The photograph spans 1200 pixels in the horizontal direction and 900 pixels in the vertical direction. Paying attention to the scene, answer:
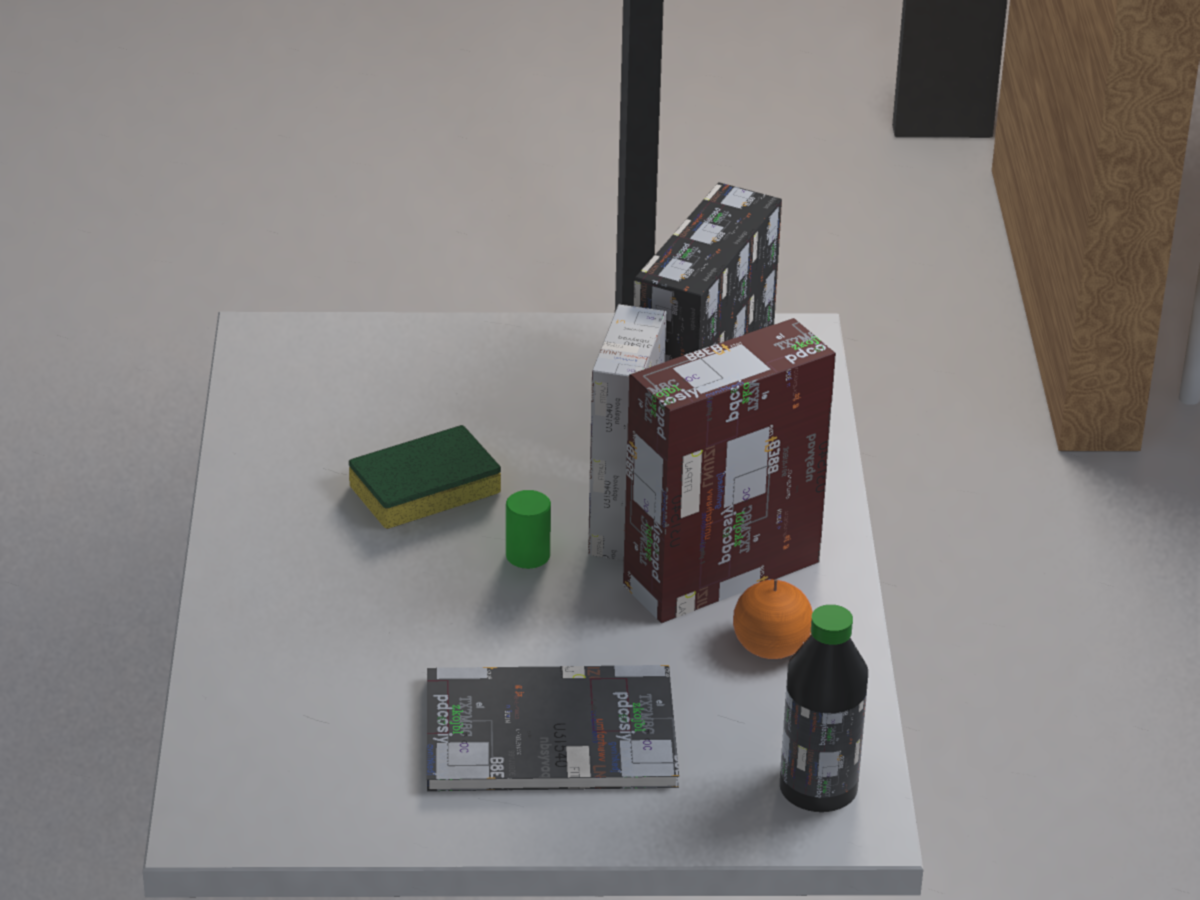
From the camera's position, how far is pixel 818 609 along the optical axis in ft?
7.42

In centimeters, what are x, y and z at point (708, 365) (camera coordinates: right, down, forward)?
(8.4, -6.6, 242.8)

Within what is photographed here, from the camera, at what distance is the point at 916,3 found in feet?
15.09

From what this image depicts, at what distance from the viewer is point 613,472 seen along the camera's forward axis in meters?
2.52

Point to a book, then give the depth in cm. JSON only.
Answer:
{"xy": [550, 728], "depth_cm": 237.9}

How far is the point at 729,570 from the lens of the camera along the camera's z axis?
8.244ft

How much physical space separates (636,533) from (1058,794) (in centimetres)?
122.0

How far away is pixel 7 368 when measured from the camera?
13.780 feet

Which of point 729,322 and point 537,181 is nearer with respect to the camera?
point 729,322

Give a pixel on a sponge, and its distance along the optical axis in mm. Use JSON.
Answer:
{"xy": [424, 476], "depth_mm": 2609}

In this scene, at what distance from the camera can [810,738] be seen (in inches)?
90.07

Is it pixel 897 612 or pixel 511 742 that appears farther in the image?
pixel 897 612

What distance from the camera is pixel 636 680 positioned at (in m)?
2.43

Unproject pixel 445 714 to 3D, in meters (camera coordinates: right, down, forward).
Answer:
(-0.118, 0.202, 2.390)

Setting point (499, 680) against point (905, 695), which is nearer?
point (499, 680)

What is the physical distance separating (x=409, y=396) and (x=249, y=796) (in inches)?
20.76

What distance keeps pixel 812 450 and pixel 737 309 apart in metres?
0.18

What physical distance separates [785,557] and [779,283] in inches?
74.54

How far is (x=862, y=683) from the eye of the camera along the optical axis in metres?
2.27
